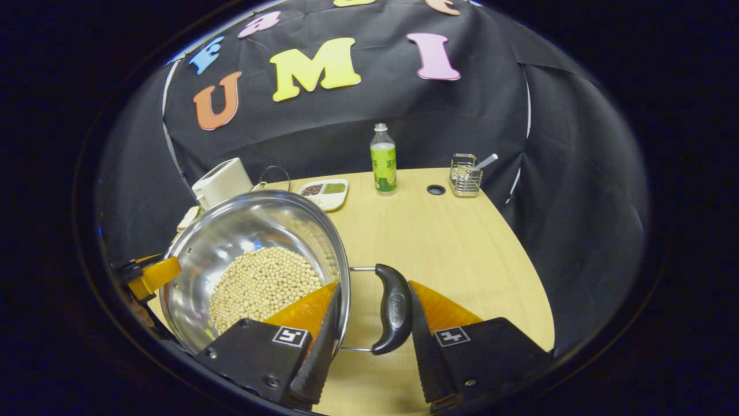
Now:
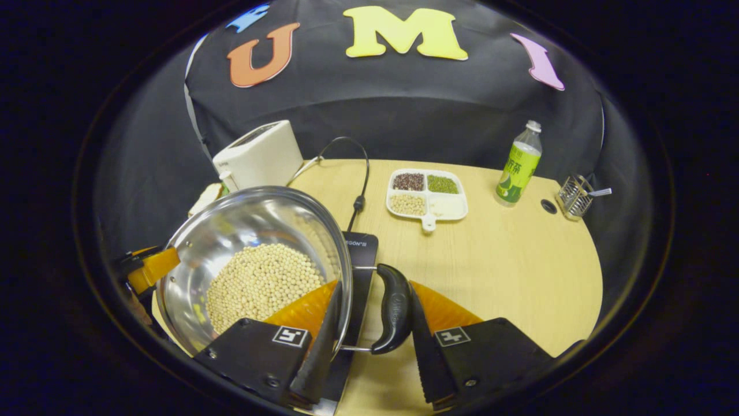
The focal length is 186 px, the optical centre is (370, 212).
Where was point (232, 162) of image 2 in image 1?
[204, 188]
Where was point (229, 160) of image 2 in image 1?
[202, 187]
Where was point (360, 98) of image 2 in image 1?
[287, 134]
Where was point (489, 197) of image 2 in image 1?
[372, 192]
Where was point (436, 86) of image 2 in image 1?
[338, 114]
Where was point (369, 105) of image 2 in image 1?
[293, 138]
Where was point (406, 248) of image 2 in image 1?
hidden
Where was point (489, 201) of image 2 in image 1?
[370, 194]
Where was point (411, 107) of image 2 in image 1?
[322, 134]
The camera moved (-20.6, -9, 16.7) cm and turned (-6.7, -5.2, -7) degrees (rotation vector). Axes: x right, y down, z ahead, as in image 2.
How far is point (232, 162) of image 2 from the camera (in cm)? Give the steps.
Match in image 1: (204, 188)
Lens distortion: too large to triangulate
Depth ~ 26.1 cm
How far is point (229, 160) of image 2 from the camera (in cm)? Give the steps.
Match in image 1: (202, 187)
Lens distortion: too large to triangulate
Depth ~ 25.6 cm
